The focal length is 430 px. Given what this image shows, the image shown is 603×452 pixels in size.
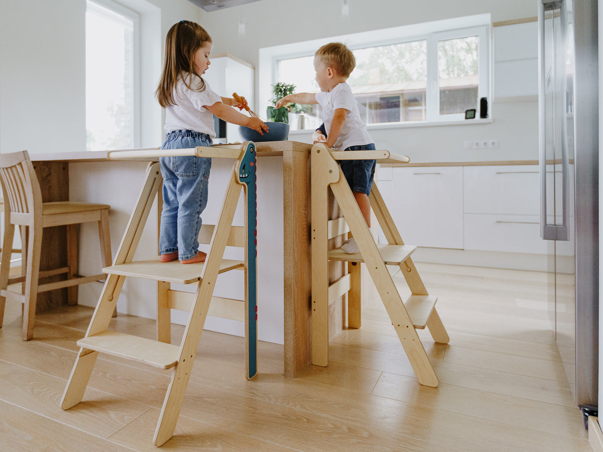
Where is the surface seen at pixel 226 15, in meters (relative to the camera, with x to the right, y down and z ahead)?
(-0.85, -2.39, 4.83)

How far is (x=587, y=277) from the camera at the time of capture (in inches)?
44.1

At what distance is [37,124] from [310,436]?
324cm

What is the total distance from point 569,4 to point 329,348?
1371mm

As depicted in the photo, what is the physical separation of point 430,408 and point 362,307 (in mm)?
1021

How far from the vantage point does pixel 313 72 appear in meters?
4.70

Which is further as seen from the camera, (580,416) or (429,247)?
(429,247)

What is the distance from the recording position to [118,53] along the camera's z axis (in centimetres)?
431

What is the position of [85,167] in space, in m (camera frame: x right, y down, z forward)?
(-1.12, -0.30, 2.22)

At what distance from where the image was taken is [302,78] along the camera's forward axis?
4758mm

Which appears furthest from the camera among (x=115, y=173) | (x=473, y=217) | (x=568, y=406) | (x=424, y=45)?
(x=424, y=45)

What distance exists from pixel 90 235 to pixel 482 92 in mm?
3425

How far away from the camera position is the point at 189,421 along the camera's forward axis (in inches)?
45.8

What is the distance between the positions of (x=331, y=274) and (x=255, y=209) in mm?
500

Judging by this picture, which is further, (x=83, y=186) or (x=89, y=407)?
(x=83, y=186)

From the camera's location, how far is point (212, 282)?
1202 mm

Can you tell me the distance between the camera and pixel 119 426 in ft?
3.69

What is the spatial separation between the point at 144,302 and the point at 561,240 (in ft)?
5.80

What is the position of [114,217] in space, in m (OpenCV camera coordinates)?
(-0.94, -0.04, 2.13)

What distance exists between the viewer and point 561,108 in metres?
1.37

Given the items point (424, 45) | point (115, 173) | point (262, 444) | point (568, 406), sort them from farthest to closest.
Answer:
point (424, 45)
point (115, 173)
point (568, 406)
point (262, 444)

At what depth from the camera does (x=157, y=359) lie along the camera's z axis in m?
1.10
